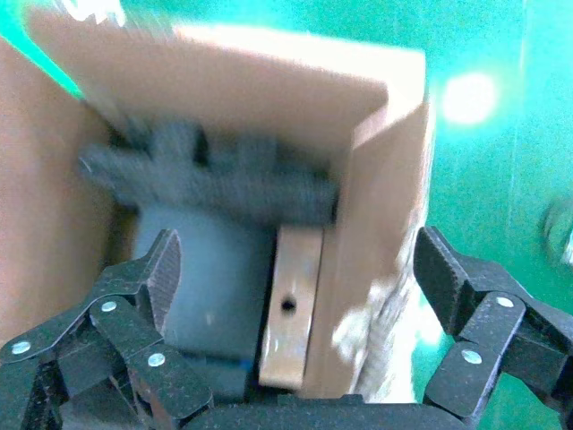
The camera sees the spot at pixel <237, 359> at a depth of 42 cm.
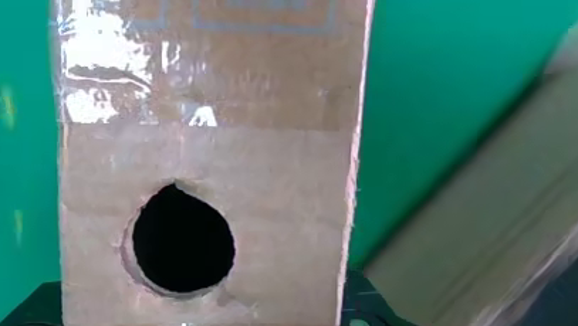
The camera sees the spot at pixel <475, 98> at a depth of 42 cm.
